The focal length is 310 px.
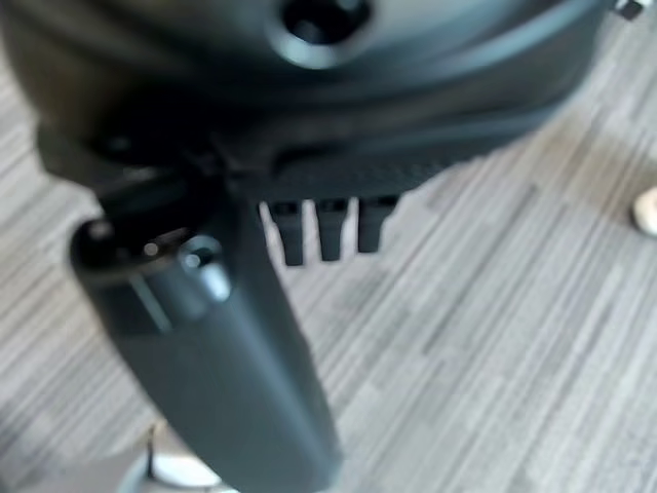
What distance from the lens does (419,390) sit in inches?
20.22

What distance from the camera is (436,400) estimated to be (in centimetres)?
51.2

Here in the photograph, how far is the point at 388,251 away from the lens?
1.871ft

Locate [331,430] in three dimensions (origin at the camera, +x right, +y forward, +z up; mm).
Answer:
(1, 126, -71)

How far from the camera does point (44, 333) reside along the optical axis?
506mm

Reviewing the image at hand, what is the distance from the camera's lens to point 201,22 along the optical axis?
0.134ft

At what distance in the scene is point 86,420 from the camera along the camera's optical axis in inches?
18.40

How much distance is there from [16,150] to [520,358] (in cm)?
104.3

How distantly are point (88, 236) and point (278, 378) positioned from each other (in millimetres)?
55

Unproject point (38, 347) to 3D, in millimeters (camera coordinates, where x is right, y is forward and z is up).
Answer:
(-471, 499, -150)

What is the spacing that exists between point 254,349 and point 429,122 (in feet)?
0.201

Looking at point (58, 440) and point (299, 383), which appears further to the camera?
point (58, 440)

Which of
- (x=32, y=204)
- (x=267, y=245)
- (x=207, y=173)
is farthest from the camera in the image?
(x=32, y=204)

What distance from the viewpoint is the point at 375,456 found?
48.6cm

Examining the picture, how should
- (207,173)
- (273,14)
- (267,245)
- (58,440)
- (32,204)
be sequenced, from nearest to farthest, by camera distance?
(273,14)
(207,173)
(267,245)
(58,440)
(32,204)

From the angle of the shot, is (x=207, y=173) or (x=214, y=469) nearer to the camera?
(x=207, y=173)

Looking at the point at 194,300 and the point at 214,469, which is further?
the point at 214,469

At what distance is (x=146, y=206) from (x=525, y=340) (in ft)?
2.092

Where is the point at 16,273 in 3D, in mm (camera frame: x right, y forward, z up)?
(-545, 536, -32)

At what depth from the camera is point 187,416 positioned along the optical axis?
7.7cm

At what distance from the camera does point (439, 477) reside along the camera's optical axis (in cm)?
48.6

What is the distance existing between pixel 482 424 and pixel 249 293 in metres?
0.584

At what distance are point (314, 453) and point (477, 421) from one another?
20.16 inches
